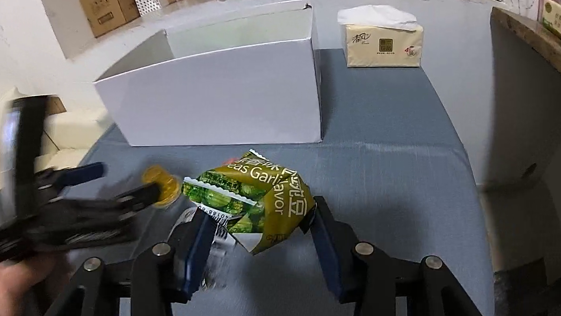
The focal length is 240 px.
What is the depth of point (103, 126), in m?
0.775
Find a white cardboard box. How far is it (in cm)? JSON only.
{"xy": [235, 80], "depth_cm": 22.6}
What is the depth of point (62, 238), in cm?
10.8
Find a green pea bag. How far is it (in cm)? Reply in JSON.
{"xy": [259, 199], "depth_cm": 10.7}
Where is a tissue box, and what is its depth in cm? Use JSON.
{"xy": [368, 46], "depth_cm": 33.8}
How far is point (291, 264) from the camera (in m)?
0.172
